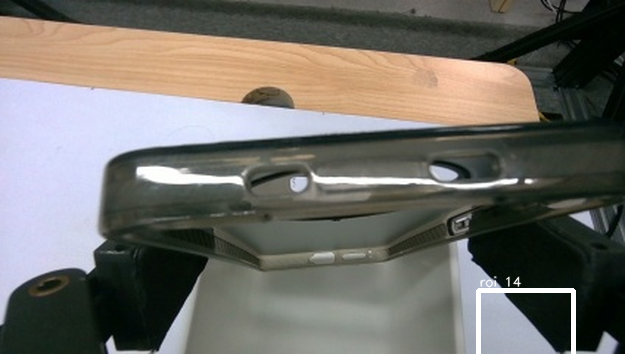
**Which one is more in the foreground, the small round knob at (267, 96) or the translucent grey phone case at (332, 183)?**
the translucent grey phone case

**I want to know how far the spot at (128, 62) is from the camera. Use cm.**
31.1 cm

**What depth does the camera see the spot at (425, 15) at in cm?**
124.9 cm

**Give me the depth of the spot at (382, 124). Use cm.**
26.1 cm

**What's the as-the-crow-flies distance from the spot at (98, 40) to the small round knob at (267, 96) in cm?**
18.8 cm

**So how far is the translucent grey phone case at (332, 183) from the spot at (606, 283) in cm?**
6.2 cm

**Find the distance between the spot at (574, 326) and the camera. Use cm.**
6.7 cm

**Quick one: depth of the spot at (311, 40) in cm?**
120.6 cm

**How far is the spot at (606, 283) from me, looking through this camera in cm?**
6.3 cm

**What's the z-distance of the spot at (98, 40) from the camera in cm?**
32.4 cm

